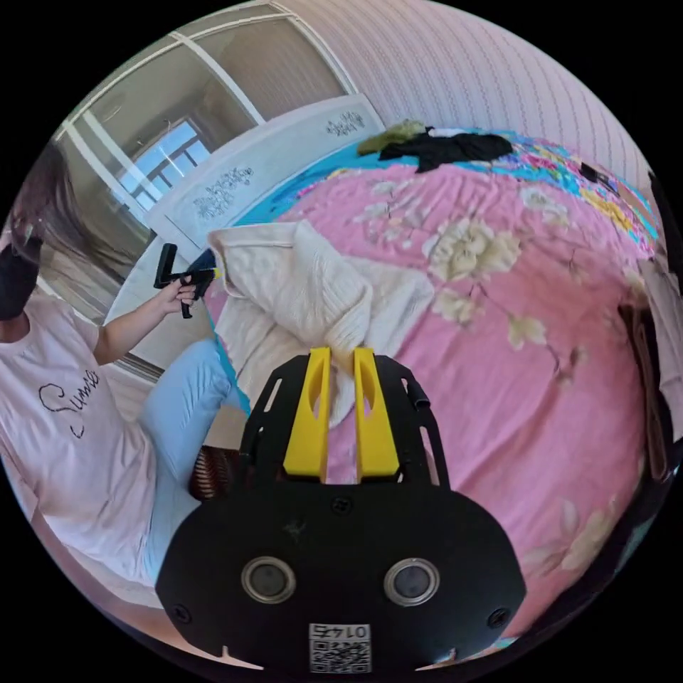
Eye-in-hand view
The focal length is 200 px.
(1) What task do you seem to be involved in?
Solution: Folding or arranging clothes
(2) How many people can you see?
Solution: One person is visible.
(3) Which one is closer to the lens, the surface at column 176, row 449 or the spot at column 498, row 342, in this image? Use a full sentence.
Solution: Out of the surface at column 176, row 449 and the spot at column 498, row 342, closest to the camera is the spot at column 498, row 342.
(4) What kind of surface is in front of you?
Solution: It is a bed with a pink floral cover.
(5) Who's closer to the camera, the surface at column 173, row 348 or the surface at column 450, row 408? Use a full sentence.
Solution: The surface at column 173, row 348 and the surface at column 450, row 408 differ in depth, and the closer of them is the surface at column 450, row 408.
